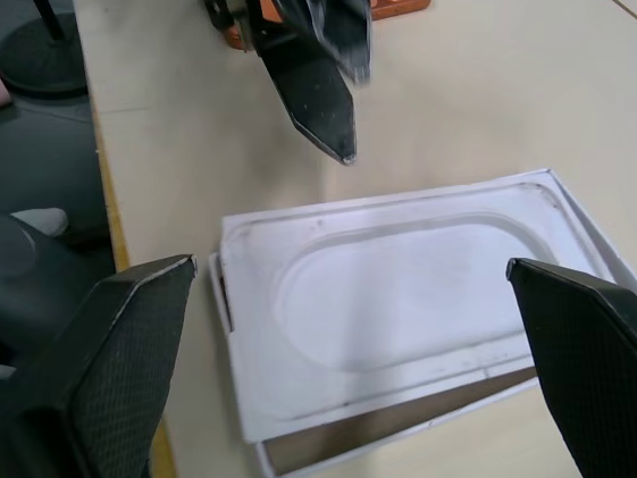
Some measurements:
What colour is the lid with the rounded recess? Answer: The lid is white.
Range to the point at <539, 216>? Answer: 8.5 inches
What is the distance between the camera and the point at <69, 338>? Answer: 2.4 inches
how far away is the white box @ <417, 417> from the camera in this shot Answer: 6.3 inches
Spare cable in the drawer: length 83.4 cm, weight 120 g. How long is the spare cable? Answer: The spare cable is 83.4 cm long.
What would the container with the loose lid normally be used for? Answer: It's normally used for storing or carrying things inside it.
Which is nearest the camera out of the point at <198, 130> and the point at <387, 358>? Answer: the point at <387, 358>
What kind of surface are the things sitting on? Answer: They're on a pale, cream-coloured tabletop.
